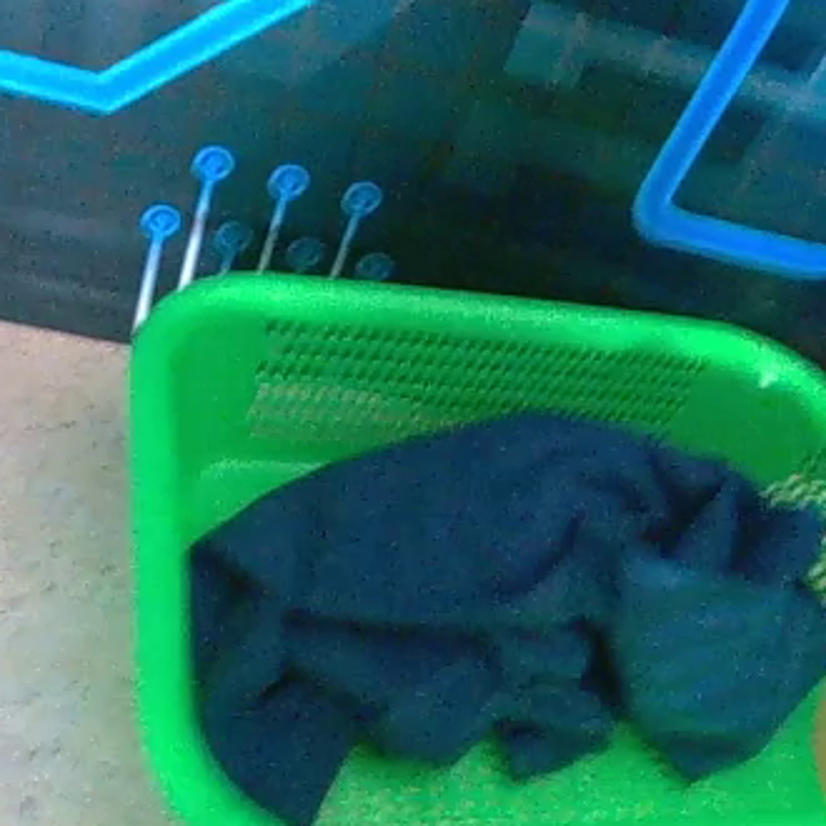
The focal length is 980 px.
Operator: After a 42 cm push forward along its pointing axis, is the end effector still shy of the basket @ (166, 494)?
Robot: nope
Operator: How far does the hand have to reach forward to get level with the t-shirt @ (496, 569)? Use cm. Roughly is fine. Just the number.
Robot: 25
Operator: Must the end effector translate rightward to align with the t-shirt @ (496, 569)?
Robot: yep
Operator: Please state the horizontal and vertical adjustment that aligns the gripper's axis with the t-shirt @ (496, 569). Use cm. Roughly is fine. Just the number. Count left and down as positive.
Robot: [-7, 19]
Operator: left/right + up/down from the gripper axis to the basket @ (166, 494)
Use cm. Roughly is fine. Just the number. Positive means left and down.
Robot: [6, 14]
